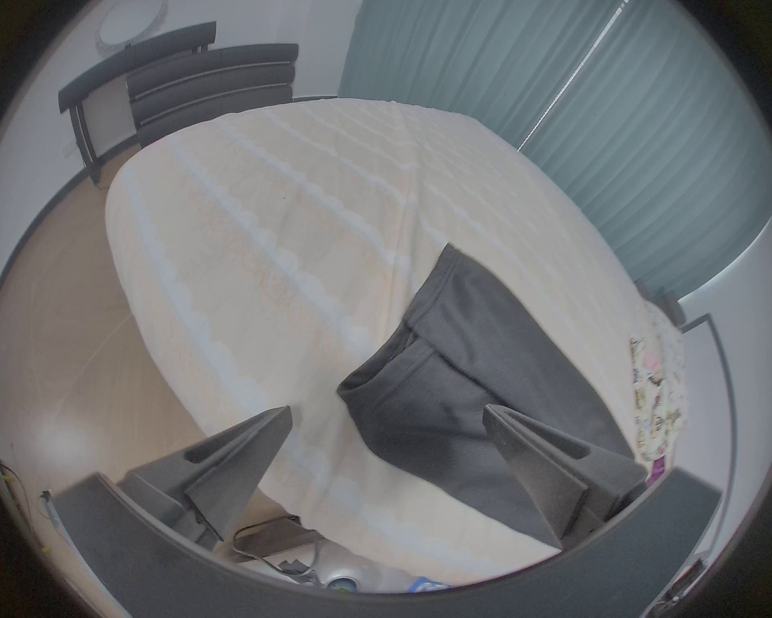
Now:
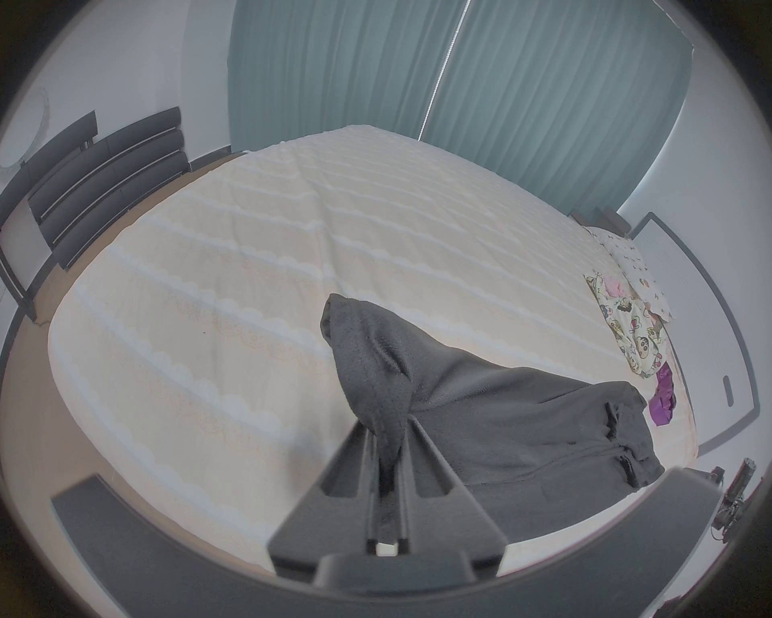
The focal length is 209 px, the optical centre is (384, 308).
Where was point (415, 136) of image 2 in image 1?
[515, 146]
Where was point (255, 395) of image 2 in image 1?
[309, 259]
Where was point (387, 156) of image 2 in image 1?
[485, 148]
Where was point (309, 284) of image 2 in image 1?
[392, 203]
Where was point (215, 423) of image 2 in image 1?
[258, 266]
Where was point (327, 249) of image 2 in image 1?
[416, 186]
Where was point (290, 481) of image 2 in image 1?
[304, 347]
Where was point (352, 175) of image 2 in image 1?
[450, 148]
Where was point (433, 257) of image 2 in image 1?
[505, 237]
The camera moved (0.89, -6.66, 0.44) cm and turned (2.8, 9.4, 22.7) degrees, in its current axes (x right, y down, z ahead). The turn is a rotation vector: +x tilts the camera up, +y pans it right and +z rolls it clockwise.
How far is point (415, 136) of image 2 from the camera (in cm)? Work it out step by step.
Same point in image 1: (515, 146)
Lens distortion: too large to triangulate
Estimated depth ≈ 116.6 cm
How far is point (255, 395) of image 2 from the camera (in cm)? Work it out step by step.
Same point in image 1: (309, 259)
Lens distortion: too large to triangulate
Estimated depth ≈ 13.6 cm
